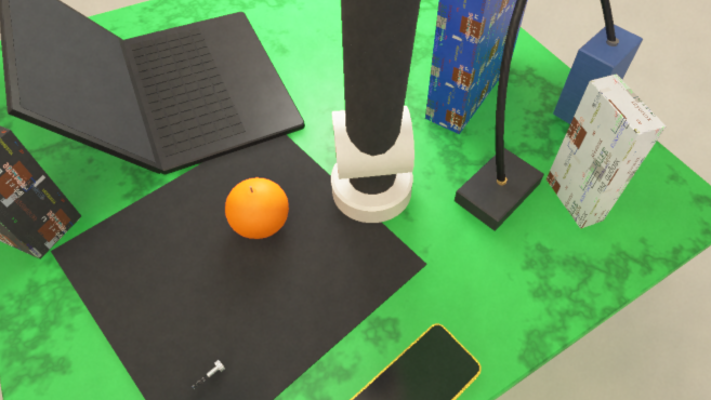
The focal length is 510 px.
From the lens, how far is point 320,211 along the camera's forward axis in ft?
2.217

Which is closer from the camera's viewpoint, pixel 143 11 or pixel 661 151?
pixel 661 151

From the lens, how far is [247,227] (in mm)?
610

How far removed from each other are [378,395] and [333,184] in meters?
0.258

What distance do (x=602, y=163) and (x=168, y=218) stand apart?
0.538 m

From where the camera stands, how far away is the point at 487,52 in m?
0.672

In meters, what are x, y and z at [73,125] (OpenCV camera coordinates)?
(-0.323, -0.086, 0.619)

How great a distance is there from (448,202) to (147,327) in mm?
388

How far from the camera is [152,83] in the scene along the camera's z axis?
31.75 inches

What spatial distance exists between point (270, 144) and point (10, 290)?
1.134 ft

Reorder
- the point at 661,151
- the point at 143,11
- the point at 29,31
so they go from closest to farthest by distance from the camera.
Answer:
the point at 29,31
the point at 661,151
the point at 143,11

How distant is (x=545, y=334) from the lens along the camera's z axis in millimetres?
572

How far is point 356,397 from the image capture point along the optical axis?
1.760 ft

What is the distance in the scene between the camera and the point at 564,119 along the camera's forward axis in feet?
2.481

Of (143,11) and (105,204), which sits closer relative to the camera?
(105,204)

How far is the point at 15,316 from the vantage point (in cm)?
61.2

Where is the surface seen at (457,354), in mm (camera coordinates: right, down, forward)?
(112, 168, 556)

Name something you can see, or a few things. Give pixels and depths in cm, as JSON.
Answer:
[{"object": "laptop", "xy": [139, 81], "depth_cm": 81.1}]
